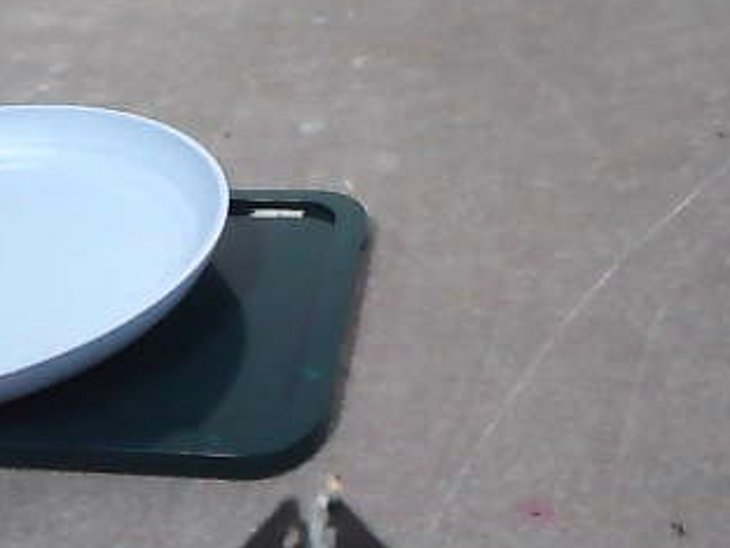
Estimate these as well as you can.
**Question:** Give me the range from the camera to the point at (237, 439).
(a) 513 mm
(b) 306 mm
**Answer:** b

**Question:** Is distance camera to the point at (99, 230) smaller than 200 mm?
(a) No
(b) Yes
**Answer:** a

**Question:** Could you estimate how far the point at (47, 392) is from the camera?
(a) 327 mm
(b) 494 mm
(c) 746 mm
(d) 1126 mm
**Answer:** a

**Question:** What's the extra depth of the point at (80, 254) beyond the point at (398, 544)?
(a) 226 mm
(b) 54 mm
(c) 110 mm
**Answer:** c

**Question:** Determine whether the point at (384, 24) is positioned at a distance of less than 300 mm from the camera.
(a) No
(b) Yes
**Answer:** a

